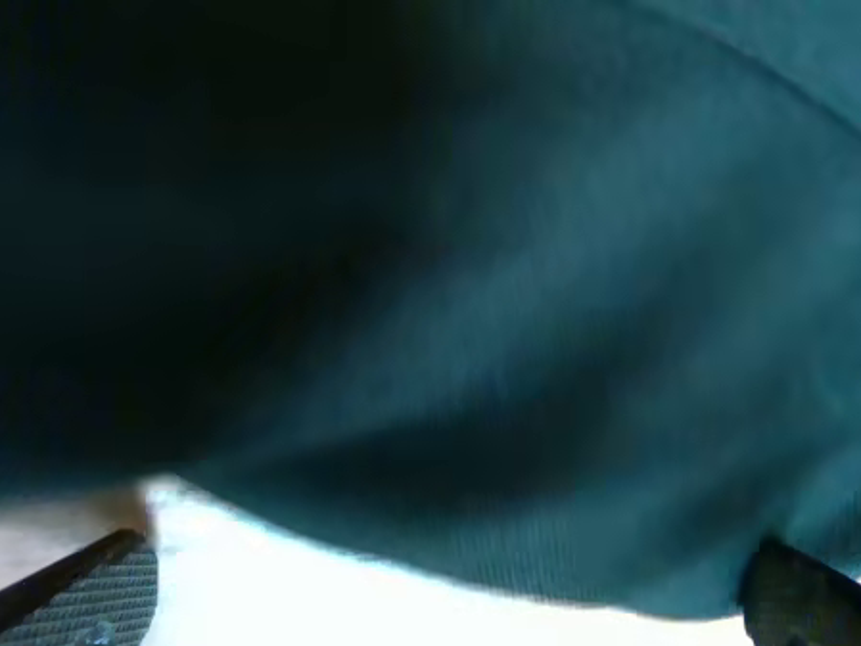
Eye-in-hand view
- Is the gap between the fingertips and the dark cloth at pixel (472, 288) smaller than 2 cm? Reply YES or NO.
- NO
